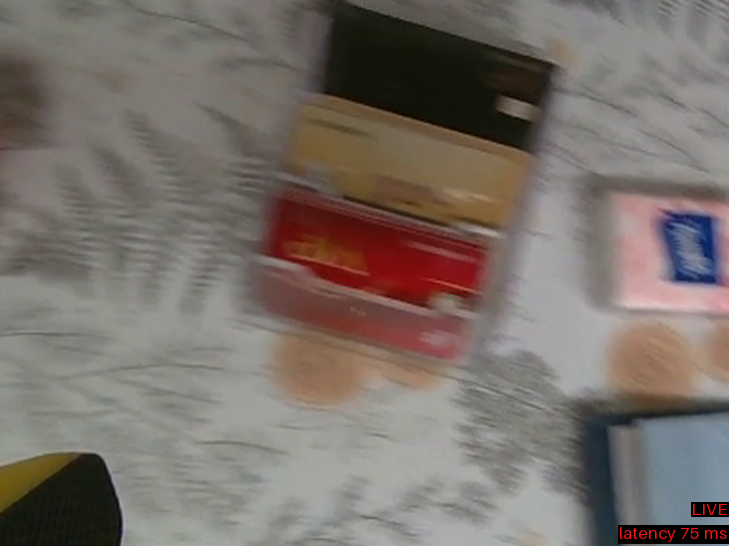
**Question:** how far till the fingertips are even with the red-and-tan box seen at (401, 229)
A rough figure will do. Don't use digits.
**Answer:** Nineteen centimetres.

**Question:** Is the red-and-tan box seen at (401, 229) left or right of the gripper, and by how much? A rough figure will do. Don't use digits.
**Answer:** Three centimetres to the left.

